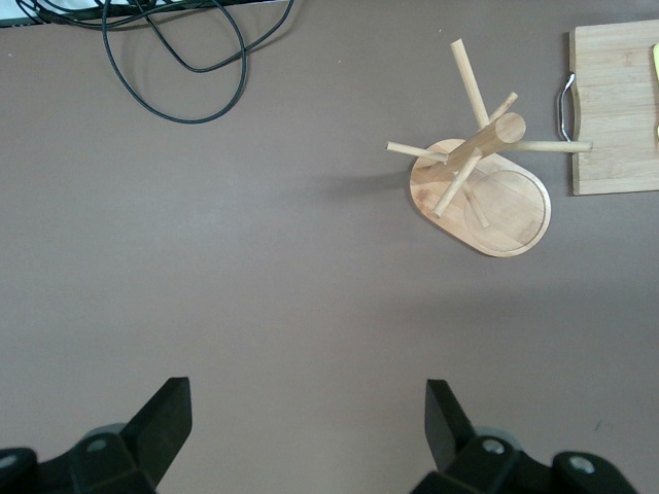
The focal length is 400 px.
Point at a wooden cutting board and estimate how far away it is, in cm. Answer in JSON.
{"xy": [616, 86], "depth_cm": 56.7}
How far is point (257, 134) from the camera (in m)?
0.612
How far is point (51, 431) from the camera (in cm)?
65.3
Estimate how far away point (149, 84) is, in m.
0.613
